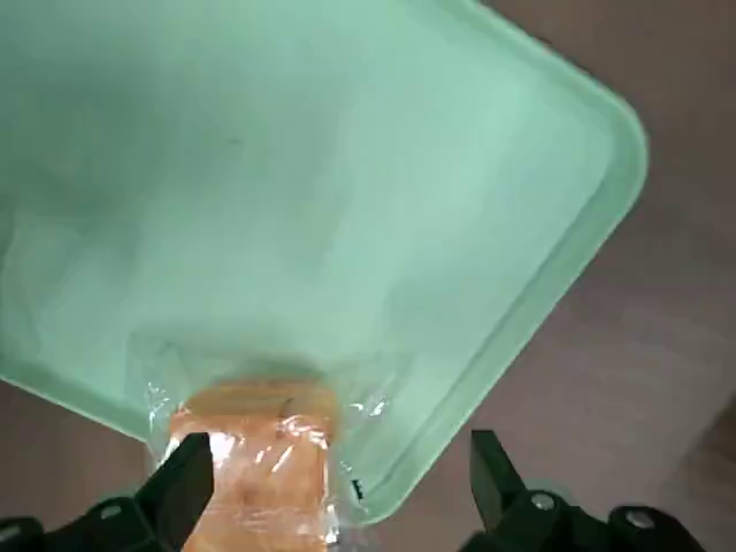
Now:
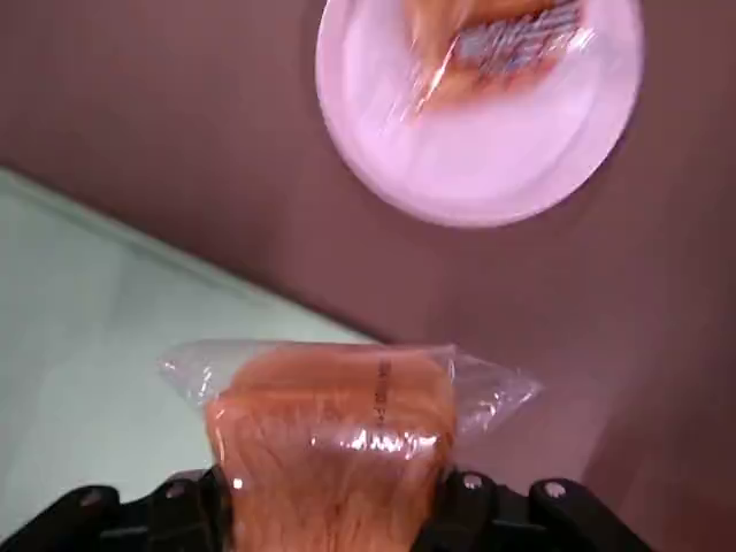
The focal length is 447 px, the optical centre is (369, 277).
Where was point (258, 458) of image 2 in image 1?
moved
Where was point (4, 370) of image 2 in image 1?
[43, 83]
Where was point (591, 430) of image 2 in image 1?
out of view
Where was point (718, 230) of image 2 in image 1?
out of view
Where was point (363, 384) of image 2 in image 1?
moved
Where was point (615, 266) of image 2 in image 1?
out of view
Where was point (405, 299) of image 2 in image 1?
[652, 19]
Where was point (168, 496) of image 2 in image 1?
on the gripper
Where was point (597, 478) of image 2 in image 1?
out of view
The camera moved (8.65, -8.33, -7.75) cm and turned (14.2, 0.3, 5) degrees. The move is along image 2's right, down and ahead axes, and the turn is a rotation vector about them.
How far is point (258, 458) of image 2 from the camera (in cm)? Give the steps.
Match in image 1: it moved, so can't triangulate
Depth by eye: about 11.1 cm
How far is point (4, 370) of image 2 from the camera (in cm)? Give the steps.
Match in image 1: (43, 83)
Lens distortion: small
Without the rotation = (43, 83) rotated by (-14.2, -0.3, -5) degrees = (50, 230)
Parallax in y = 230 - 370 = -140 px
Pixels from centre = 230 - 277 = -47 px
Depth = (focal length * move down - pixels from centre * move ahead) / parallax = (447 * (-8.33) - (-47) * (-7.75)) / (-140) = (-3723.51 - 364.25) / (-140) = -4087.76 / (-140) = 29.2 cm
